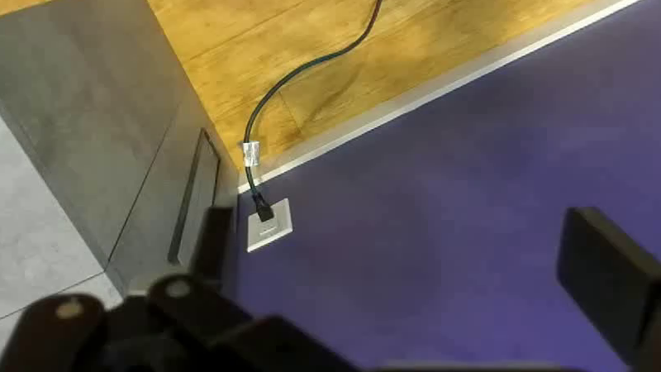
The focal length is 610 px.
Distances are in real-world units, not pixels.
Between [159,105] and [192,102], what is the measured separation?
232mm

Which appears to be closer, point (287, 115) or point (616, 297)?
point (616, 297)

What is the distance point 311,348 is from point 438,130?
0.955 metres

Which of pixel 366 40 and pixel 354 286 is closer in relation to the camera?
pixel 354 286

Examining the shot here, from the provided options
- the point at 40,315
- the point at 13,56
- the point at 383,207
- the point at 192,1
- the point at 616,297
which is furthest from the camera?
the point at 192,1

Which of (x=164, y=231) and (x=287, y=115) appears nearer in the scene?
(x=164, y=231)

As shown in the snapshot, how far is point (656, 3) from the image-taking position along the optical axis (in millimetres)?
1111

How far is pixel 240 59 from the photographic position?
1134 mm

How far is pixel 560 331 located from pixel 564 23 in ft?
2.592

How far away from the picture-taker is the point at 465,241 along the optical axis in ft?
2.331

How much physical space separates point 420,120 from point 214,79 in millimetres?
396

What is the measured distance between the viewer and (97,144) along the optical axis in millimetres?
571

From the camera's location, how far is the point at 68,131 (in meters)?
0.520

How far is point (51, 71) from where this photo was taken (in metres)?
0.540

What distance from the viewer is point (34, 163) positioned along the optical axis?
0.436m

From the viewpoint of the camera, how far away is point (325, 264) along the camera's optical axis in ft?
2.598

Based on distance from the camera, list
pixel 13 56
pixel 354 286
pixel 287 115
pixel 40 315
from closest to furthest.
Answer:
1. pixel 40 315
2. pixel 13 56
3. pixel 354 286
4. pixel 287 115

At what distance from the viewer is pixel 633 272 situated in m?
0.133

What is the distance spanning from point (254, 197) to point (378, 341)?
1.479 ft

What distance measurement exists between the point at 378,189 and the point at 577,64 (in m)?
0.406

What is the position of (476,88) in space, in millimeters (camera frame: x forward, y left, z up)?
(1110, -261, 176)

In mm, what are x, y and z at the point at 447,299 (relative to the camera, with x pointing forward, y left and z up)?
(638, -119, -116)

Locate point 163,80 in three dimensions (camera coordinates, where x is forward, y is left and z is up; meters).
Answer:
(0.975, 0.276, 0.174)
